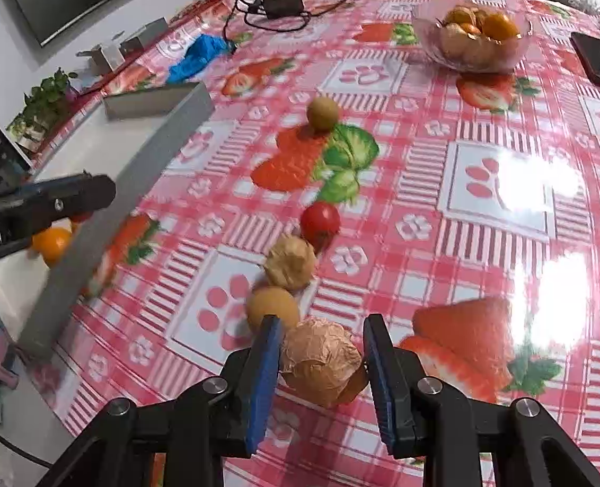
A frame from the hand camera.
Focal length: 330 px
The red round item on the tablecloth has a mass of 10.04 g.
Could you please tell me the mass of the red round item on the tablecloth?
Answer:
The red round item has a mass of 10.04 g.
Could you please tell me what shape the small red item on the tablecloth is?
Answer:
It is round, like a small ball.
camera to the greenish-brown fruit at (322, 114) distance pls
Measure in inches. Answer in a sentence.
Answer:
The depth of the greenish-brown fruit at (322, 114) is 8.9 inches.
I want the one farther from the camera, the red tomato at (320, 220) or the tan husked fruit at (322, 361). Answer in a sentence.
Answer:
Of the red tomato at (320, 220) and the tan husked fruit at (322, 361), the one sitting further away is the red tomato.
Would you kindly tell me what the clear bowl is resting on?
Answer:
The patterned tablecloth
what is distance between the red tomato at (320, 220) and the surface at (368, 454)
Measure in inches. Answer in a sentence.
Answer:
From the red tomato at (320, 220) to the surface at (368, 454) it is 4.6 inches.
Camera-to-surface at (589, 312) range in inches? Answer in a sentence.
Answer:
The depth of the surface at (589, 312) is 4.6 inches.
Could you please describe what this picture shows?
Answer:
A dark gripper is around a papery tan item on a table with a pink and white patterned cloth, with several small round items, a grey-edged tray and a clear bowl nearby.
